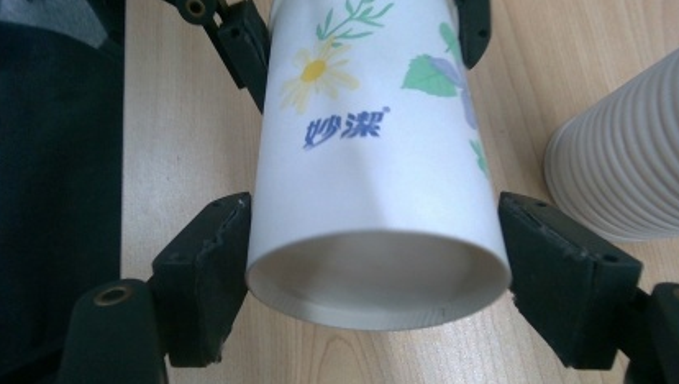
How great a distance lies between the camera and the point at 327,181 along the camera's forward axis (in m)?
0.063

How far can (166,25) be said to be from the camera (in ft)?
0.687

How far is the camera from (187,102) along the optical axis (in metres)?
0.196

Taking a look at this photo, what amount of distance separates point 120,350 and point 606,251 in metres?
0.085

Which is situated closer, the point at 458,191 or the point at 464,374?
the point at 458,191

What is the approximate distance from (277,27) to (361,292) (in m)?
0.080

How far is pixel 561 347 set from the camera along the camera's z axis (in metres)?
0.071

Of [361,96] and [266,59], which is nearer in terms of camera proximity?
[361,96]

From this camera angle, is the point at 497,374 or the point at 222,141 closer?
the point at 497,374

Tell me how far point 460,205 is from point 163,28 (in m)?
0.215

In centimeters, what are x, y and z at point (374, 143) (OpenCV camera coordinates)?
(0.6, -0.9, 6.3)

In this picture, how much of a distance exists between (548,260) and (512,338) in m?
0.117

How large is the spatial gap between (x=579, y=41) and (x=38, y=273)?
34.5 cm

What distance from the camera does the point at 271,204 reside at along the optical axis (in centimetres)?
7.0

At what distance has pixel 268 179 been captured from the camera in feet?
0.239

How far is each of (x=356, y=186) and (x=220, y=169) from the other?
14.2 cm

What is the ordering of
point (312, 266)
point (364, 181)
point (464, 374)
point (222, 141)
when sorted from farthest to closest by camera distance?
point (222, 141) → point (464, 374) → point (312, 266) → point (364, 181)

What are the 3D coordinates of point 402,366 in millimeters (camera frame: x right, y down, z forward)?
(29, 81, 164)

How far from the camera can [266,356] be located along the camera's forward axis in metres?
0.164

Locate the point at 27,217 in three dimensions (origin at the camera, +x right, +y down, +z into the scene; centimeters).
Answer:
(-18.0, 1.5, 20.5)

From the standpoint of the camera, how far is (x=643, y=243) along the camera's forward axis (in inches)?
7.17

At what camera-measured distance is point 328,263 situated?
85 mm

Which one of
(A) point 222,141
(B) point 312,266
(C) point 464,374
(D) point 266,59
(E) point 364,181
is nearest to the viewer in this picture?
(E) point 364,181
